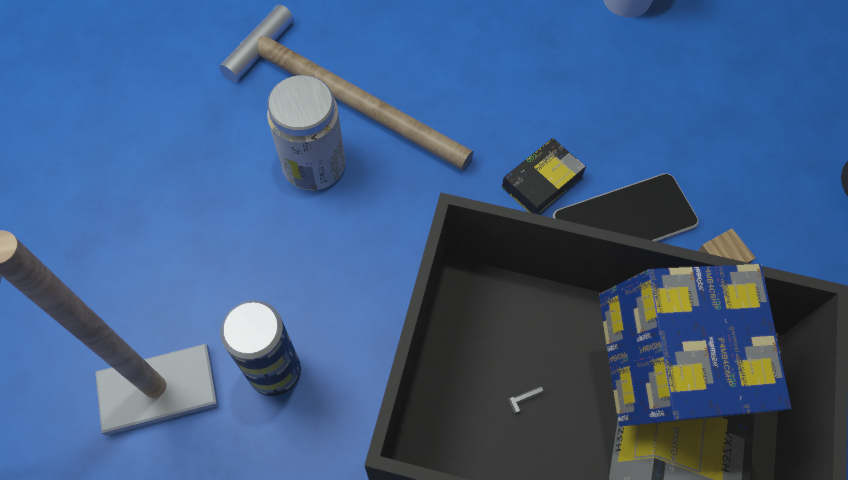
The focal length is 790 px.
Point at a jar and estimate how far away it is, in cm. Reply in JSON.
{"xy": [306, 132], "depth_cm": 77.4}
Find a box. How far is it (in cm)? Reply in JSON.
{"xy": [543, 177], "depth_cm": 86.2}
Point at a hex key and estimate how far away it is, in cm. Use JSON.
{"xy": [524, 397], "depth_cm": 77.2}
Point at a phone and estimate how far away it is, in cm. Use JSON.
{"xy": [637, 210], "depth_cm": 86.5}
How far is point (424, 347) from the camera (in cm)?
79.9
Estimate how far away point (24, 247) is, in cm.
48.7
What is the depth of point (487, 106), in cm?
93.1
